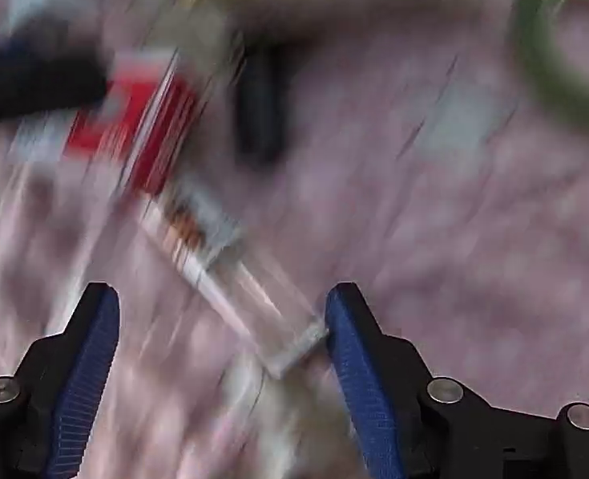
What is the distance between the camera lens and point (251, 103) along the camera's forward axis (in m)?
0.136

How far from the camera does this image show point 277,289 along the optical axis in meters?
0.137

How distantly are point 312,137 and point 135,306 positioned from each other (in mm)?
78

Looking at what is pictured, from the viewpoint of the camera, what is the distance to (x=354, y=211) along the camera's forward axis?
0.130 m

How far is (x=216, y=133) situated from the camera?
14.4 centimetres

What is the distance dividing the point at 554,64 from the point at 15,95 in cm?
13.4

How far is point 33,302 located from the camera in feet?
0.558

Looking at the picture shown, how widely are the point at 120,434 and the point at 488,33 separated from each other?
0.558ft

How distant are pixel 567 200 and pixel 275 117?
0.272 ft

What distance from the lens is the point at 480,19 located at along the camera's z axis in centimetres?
11.6

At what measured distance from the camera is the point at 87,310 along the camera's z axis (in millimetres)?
103

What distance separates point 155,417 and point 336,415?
0.198ft

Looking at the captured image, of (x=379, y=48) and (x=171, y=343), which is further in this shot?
(x=171, y=343)

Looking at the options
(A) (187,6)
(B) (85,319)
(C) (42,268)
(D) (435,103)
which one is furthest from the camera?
(C) (42,268)

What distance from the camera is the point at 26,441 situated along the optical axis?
0.066 m

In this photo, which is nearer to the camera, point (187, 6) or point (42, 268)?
point (187, 6)

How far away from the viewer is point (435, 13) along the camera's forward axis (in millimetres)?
120

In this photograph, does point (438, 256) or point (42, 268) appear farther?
point (42, 268)

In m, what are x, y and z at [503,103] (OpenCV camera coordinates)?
(0.055, -0.032, 0.115)

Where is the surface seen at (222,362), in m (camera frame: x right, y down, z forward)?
(-0.020, 0.037, 0.143)

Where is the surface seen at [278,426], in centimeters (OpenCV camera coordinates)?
(-0.3, 5.4, 13.7)

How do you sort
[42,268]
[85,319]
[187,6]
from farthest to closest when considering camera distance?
1. [42,268]
2. [187,6]
3. [85,319]
